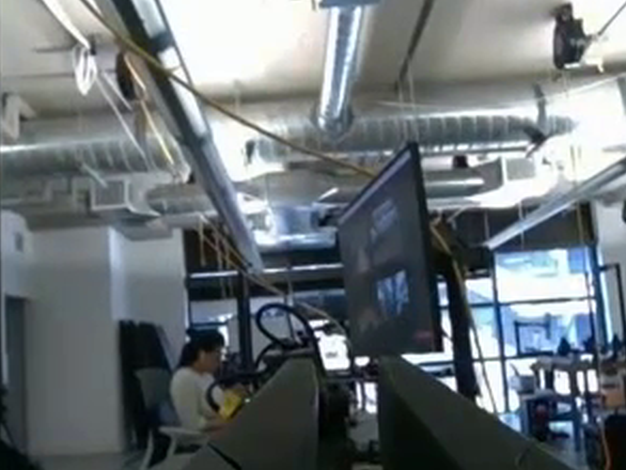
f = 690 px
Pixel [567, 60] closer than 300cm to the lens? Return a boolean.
False

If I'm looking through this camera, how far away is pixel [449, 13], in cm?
381

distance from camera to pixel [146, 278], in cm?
547

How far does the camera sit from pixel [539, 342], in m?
5.06

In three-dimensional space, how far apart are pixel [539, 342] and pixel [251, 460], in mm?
5306

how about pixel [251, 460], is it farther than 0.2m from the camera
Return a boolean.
False

